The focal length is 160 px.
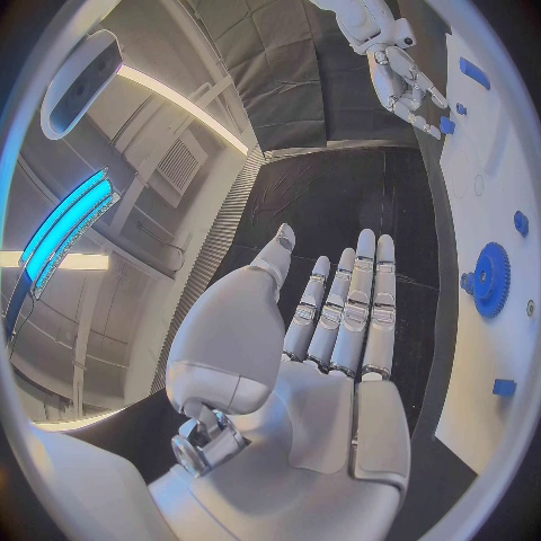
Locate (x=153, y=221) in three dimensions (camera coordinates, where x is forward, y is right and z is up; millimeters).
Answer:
(1856, -1798, 628)

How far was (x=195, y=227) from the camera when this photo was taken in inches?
79.87

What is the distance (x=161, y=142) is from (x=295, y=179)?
1.949m

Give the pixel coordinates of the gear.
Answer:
(490, 276)

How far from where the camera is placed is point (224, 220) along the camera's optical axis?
1.576 metres

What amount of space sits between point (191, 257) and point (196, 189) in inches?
35.93

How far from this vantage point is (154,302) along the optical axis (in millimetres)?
1863

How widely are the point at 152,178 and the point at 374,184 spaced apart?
2.633 metres

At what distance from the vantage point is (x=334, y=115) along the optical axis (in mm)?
889

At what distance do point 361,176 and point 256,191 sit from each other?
2.992 feet

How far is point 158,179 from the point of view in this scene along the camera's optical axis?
173.2 cm

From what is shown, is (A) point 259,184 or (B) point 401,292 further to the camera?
(A) point 259,184

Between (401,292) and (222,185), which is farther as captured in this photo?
(222,185)

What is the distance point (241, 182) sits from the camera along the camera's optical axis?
1607 mm

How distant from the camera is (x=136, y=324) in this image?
169.8 cm

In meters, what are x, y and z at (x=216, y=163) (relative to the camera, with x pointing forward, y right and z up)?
(2.185, -0.917, 1.444)

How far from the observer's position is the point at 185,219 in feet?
6.835

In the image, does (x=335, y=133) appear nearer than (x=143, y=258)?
Yes
